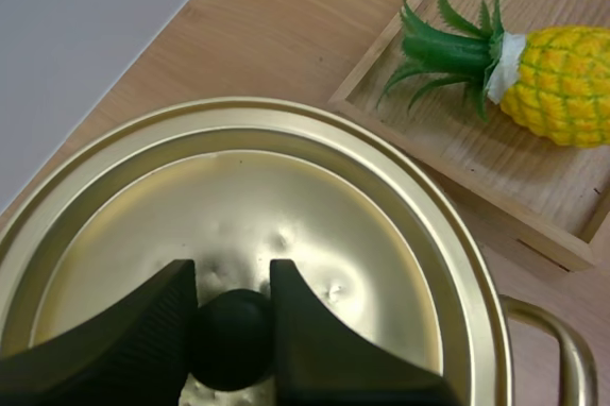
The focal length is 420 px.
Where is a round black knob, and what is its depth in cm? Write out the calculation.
Location: (233, 339)
Endpoints: (231, 290), (231, 390)
Span in pixels = 390 - 290 = 100 px
Actual span ≈ 2.6 cm
Depth = focal length * actual span / span in pixels = 420 * 2.6 / 100 = 10.9 cm
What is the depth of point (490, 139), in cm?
24.1
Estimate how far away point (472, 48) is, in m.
0.212
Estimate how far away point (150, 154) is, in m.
0.147
